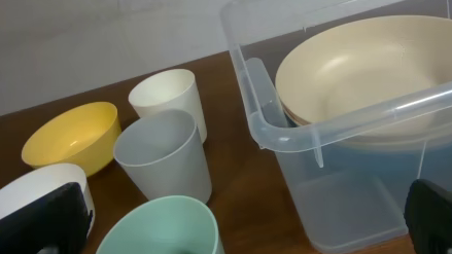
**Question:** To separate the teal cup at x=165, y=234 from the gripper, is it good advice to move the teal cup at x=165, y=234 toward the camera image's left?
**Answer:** Yes.

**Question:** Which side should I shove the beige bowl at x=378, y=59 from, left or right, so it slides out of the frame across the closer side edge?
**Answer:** Left.

